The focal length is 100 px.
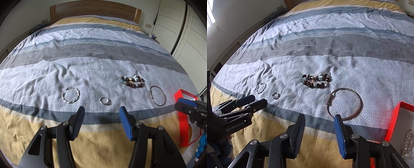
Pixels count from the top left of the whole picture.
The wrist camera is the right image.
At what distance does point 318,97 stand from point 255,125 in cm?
17.5

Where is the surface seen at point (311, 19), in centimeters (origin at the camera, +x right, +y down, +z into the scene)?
(0.0, -47.5, 64.5)

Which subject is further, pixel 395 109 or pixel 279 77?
pixel 279 77

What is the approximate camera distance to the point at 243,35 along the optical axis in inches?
50.92

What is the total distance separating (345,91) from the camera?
20.2cm

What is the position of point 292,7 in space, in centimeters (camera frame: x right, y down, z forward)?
(-35.6, -139.5, 144.8)

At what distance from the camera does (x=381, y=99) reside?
162mm

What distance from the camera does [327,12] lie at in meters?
0.70

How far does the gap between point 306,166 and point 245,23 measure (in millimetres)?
1973

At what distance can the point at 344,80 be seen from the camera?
220 mm

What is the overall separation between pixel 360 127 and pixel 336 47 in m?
0.25

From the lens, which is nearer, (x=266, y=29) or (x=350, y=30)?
(x=350, y=30)

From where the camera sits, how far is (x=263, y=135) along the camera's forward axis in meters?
0.19

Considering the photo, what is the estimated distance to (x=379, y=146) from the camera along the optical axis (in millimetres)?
56

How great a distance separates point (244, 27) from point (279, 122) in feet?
6.03

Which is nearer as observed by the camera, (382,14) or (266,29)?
(382,14)

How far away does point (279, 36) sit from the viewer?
569 millimetres
